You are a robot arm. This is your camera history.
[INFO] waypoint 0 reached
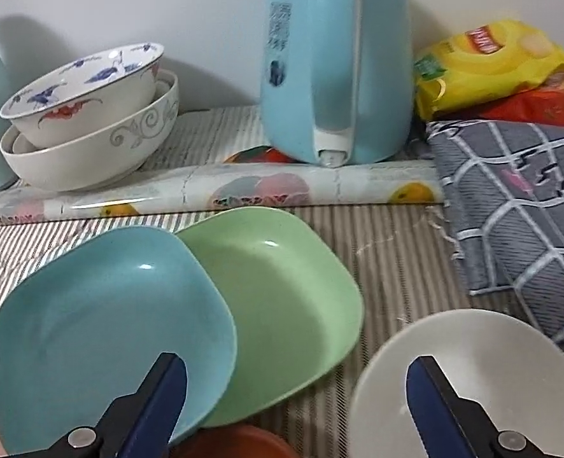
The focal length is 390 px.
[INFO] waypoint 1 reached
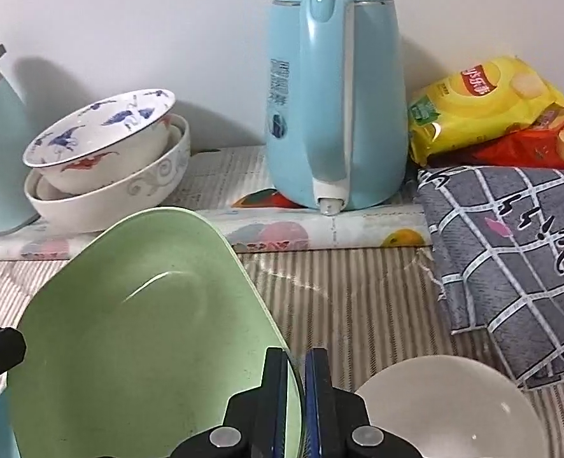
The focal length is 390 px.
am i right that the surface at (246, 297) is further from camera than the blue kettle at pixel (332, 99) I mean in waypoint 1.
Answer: no
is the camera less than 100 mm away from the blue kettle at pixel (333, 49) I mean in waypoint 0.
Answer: no
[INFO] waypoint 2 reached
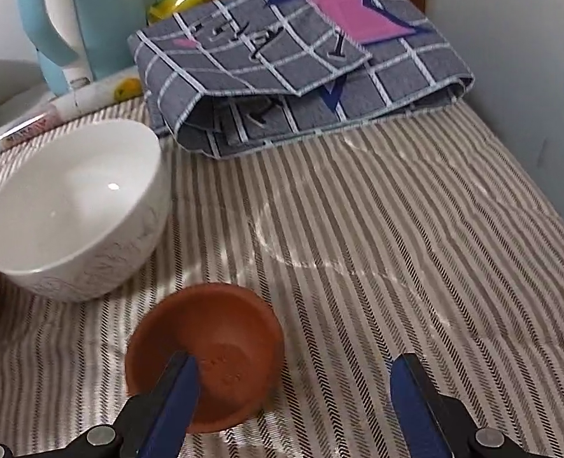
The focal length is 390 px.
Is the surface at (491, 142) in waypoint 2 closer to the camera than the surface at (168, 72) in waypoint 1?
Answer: yes
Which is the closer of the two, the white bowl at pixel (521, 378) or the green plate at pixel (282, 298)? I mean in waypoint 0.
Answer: the white bowl
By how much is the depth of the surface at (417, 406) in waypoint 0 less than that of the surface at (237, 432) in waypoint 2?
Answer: 64 mm
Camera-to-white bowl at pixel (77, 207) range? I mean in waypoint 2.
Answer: 240 mm
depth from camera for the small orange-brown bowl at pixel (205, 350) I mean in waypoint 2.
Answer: 175 mm
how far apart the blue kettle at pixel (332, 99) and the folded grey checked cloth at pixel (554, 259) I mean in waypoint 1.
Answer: 216 mm
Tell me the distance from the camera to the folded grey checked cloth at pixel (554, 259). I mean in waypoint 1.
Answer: 261 mm
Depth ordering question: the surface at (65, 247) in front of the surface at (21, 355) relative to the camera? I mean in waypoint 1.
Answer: no
